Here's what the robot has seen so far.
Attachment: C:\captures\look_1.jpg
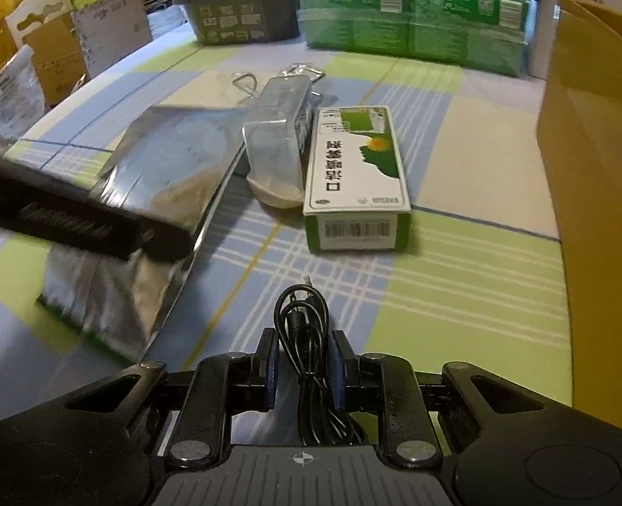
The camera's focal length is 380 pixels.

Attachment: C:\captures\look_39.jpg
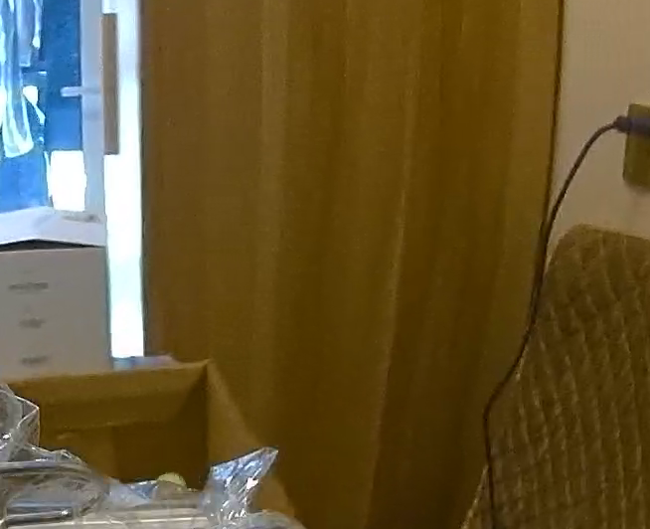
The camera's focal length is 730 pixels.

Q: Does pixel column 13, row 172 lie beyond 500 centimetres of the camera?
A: nope
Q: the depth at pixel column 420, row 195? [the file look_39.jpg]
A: Roughly 86 centimetres from the viewpoint.
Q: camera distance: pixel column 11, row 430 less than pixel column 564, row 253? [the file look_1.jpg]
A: yep
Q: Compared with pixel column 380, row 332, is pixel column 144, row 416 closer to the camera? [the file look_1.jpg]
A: yep
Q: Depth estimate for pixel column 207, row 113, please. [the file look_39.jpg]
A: About 76 centimetres.
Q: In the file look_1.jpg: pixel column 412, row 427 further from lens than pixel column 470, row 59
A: nope
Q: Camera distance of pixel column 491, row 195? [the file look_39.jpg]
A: Close to 90 centimetres.
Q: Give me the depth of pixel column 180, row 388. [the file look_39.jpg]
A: 48 centimetres, roughly.
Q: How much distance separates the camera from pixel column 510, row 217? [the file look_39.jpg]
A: I'd estimate 91 centimetres.
